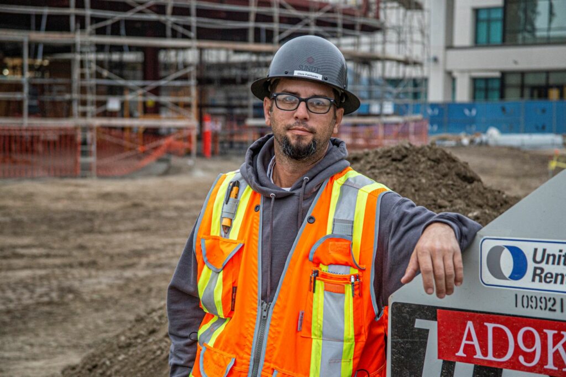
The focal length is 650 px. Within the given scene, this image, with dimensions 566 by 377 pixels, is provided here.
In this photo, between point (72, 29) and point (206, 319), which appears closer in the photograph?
point (206, 319)

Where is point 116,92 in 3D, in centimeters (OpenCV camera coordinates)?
(-748, -434, 2934)

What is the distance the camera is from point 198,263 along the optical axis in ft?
9.44

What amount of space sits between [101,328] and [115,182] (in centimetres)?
1136

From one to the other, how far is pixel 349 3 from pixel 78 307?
23.9 metres

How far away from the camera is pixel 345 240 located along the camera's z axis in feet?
8.36

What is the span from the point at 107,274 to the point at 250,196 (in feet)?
24.1

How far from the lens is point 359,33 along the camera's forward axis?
27.3 meters

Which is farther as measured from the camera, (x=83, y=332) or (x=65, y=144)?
(x=65, y=144)

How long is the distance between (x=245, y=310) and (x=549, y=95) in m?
38.9

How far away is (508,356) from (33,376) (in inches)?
201

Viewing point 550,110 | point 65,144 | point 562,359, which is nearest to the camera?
point 562,359

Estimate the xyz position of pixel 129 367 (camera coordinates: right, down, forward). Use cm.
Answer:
(-128, 149, 542)

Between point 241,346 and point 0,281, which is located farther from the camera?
point 0,281

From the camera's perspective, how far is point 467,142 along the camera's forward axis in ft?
103

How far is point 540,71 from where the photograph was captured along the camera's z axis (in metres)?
37.8

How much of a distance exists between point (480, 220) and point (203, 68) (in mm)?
26115

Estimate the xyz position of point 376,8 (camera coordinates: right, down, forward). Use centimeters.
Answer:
(412, -792, 2867)

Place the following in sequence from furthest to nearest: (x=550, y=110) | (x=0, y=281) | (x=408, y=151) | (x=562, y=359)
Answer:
(x=550, y=110), (x=0, y=281), (x=408, y=151), (x=562, y=359)

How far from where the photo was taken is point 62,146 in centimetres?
2014

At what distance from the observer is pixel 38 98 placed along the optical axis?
19953 millimetres

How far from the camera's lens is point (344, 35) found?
3172cm

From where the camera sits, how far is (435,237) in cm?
225
